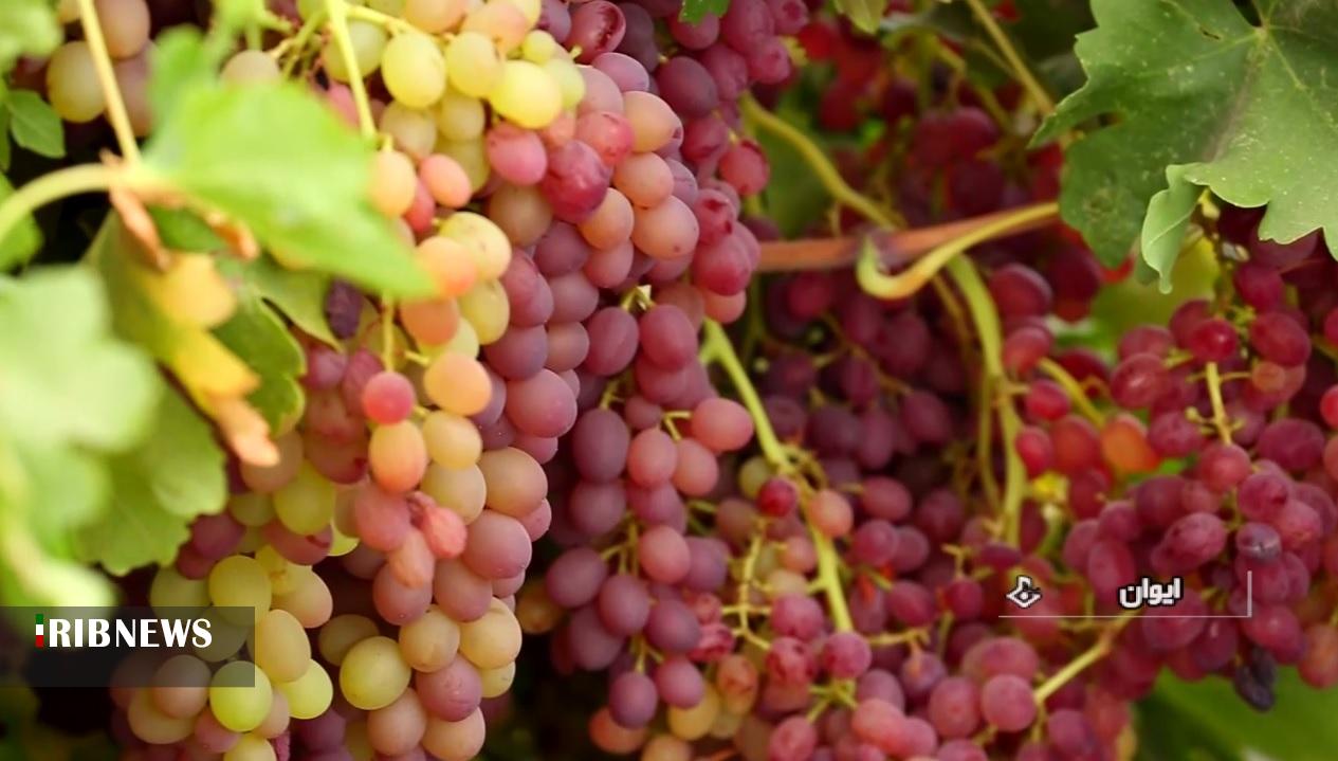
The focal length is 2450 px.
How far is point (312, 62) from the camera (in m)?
0.560
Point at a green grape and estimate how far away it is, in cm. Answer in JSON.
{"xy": [74, 84], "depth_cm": 54.8}
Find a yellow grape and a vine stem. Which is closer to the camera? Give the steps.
Yellow grape: pixel (373, 674), depth ~ 59.2 cm
Vine stem: pixel (777, 459), depth ~ 73.4 cm
Comparison: 59.2 < 73.4
Closer: yellow grape
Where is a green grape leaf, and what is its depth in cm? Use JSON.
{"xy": [280, 175], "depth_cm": 45.7}
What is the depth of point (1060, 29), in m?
0.819
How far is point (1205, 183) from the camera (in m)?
0.637
